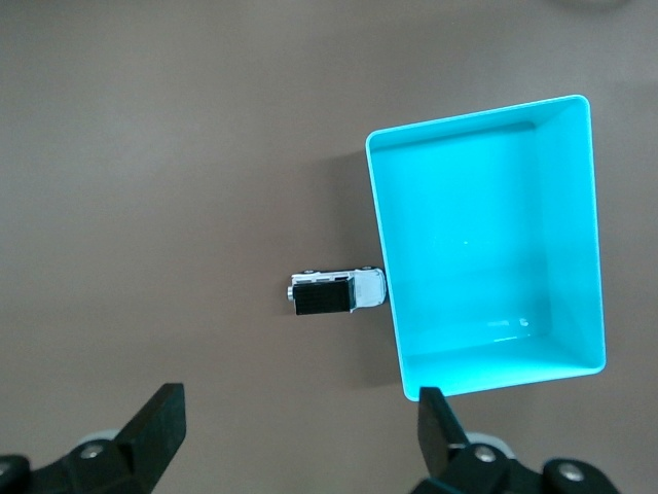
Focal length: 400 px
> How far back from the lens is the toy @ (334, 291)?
approx. 51.0 cm
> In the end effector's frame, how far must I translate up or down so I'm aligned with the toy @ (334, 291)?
down 3.5 cm
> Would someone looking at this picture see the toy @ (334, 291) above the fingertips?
yes
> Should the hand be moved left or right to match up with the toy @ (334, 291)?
right
